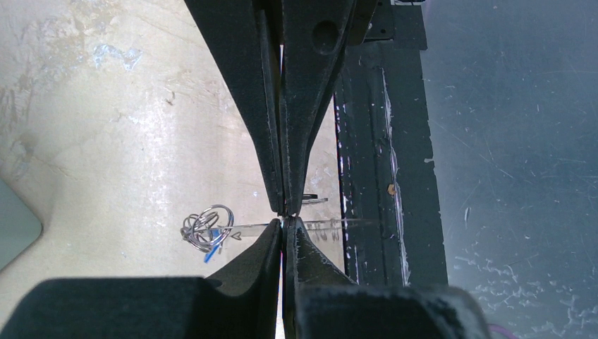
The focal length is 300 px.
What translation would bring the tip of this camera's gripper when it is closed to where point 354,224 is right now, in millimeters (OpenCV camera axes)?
(65, 35, 191)

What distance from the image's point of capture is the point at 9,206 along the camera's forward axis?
0.29 metres

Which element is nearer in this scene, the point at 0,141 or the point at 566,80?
the point at 0,141

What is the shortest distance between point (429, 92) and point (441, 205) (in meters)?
0.14

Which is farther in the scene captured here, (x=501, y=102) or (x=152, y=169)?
(x=501, y=102)

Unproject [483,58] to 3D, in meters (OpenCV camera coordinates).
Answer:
(0.231, -0.145, 0.386)

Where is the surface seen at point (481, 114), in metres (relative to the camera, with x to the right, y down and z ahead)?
(0.219, -0.071, 0.370)

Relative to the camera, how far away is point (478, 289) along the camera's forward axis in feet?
1.08

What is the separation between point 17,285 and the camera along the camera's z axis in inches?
12.14

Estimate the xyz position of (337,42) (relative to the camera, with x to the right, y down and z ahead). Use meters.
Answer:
(0.009, -0.036, 0.084)

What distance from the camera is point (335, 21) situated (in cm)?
7.9

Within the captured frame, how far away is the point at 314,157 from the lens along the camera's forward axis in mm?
355

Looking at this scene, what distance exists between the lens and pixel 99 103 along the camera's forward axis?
35.2cm

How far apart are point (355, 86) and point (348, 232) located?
176 millimetres

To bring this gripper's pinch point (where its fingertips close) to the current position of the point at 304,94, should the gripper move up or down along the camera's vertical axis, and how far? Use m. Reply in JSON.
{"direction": "up", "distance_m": 0.048}

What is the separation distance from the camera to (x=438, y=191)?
1.143 feet

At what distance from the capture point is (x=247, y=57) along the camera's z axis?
8.8 centimetres

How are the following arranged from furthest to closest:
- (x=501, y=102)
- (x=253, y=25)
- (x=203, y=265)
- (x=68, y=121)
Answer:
(x=501, y=102)
(x=68, y=121)
(x=203, y=265)
(x=253, y=25)

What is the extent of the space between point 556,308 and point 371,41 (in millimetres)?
373

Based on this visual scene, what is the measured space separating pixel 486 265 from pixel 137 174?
0.40 m

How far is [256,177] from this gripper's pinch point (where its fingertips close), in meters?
0.20

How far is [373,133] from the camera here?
0.36 metres

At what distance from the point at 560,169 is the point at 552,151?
0.02 meters

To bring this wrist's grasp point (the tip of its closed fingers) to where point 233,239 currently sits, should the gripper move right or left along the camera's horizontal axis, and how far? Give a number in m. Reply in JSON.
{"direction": "left", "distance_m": 0.068}

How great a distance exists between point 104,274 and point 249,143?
0.21 m

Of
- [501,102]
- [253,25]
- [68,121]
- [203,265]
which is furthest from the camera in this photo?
[501,102]

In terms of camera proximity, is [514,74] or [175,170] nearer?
[175,170]
